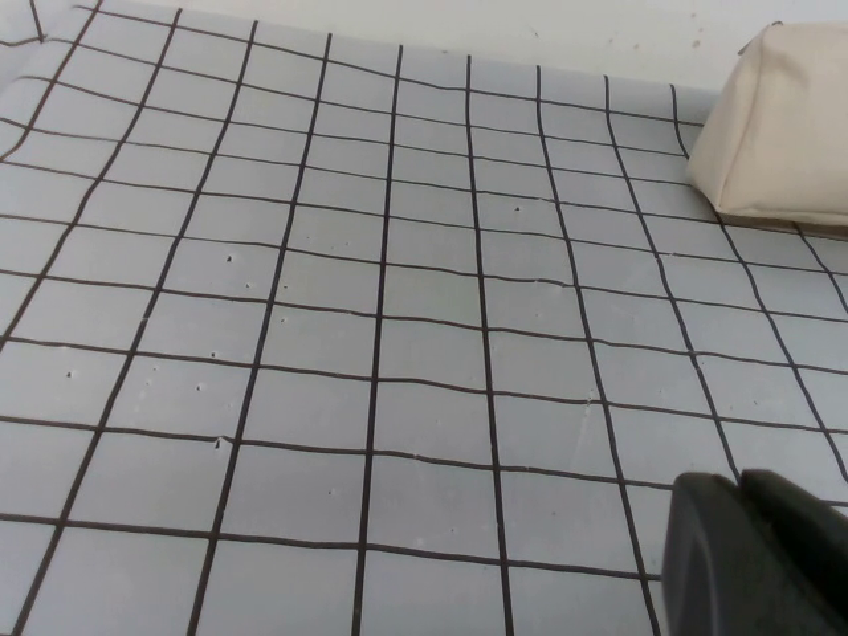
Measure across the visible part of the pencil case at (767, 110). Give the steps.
Real span ≈ 12.6 cm
Edge pixels: (767, 27), (767, 219)
Span in pixels = 219 − 27 = 192 px
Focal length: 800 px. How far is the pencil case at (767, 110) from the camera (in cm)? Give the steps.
Depth = focal length × real span ÷ span in pixels = 800 × 12.6 ÷ 192 = 52.5 cm
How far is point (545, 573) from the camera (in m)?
0.34
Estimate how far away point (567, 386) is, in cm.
42.5
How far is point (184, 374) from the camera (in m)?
0.38
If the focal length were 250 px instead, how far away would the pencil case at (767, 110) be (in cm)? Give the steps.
Depth = focal length × real span ÷ span in pixels = 250 × 12.6 ÷ 192 = 16.4 cm
